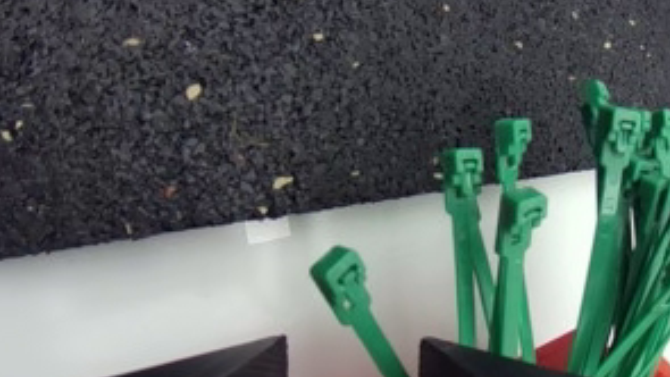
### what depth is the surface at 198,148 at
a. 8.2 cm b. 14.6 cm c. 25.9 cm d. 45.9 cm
b.

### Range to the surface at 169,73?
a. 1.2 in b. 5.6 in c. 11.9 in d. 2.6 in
b.

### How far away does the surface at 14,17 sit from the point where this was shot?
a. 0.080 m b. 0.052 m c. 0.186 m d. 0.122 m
d.

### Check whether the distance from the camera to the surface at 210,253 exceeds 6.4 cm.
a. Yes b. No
a.

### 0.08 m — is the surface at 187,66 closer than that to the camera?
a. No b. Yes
a.

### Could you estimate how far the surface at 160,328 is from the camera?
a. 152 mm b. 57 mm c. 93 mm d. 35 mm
a.

